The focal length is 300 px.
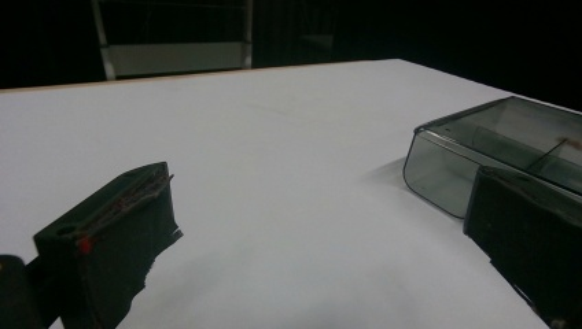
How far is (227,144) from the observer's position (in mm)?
266

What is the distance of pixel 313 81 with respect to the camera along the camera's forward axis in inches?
17.87

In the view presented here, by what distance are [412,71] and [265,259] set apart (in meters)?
0.54

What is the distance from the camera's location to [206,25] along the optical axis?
168.9 centimetres

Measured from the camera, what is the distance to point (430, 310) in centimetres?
14.6

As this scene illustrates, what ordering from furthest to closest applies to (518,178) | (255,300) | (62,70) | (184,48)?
(184,48)
(62,70)
(255,300)
(518,178)

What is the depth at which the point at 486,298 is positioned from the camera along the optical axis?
154 mm

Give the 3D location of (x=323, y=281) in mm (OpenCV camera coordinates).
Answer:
(17, 61, 154)

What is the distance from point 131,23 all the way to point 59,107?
1499mm

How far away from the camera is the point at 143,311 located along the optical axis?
13.2cm

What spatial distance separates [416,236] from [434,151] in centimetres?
6.0

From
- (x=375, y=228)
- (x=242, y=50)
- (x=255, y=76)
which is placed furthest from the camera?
(x=242, y=50)

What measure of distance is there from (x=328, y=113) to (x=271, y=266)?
231 mm

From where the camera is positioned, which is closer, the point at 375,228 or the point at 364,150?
the point at 375,228

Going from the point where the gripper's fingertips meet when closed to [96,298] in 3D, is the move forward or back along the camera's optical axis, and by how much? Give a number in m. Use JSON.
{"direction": "back", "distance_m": 0.057}

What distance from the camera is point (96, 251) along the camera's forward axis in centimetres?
5.7

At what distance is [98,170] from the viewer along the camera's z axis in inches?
8.49

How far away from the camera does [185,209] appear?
19.1 centimetres

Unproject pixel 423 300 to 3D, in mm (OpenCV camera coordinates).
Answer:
(67, 69, 150)

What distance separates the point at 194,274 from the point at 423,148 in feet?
0.55

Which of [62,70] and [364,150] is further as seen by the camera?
[62,70]

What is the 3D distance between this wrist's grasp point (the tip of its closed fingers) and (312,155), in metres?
0.15

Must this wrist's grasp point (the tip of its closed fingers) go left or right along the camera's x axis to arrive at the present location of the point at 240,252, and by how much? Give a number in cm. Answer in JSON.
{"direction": "left", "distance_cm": 3.7}

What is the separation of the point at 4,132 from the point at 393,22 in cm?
123.6

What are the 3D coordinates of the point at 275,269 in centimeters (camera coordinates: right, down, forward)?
(-0.8, 5.6, 15.8)

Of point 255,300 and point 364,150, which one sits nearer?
point 255,300

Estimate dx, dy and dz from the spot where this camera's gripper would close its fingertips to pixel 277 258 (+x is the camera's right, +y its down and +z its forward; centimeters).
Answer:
(-1.7, 4.4, 5.1)
